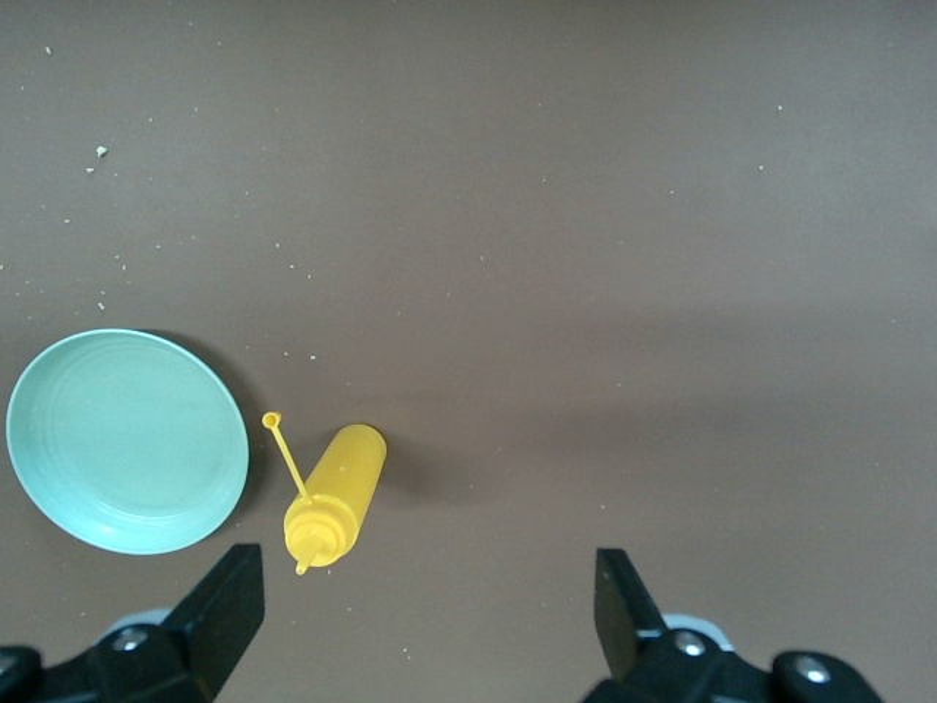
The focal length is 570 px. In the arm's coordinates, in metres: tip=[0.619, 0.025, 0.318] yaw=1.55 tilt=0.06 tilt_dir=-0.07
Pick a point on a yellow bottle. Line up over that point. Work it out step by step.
Yellow bottle: at (324, 519)
Going straight down, the gripper lands at: (456, 356)
Gap right in the picture ≈ -0.081 m
Gap up in the picture ≈ -0.073 m
Picture right, in the arm's axes = (cos(yaw), sin(yaw)) = (cos(1.55), sin(1.55)) = (0.021, 1.000)
Picture up, in the arm's axes = (-sin(yaw), cos(yaw)) = (-1.000, 0.021)
Move = gap right × picture right + gap up × picture up = -0.081 × (0.021, 1.000) + (-0.073) × (-1.000, 0.021) = (0.071, -0.083) m
Goal = tip + move = (0.619, 0.025) + (0.071, -0.083) = (0.690, -0.058) m
Length of the move = √(0.071² + (-0.083)²) = 0.109 m
Already lined up (within 0.02 m)? 0.109 ≥ 0.02, so no
